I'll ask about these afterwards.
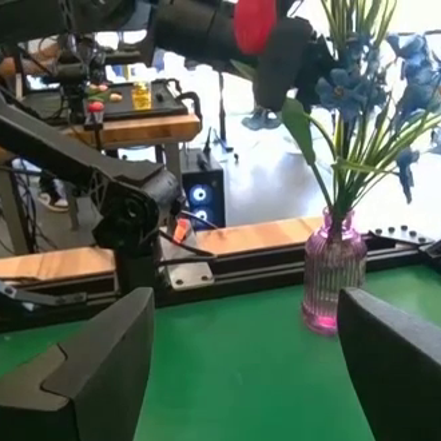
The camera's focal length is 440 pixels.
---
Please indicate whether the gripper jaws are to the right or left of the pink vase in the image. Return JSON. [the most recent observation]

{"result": "left"}

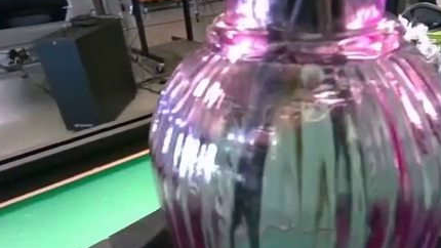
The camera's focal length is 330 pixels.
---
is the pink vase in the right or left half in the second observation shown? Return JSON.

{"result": "right"}

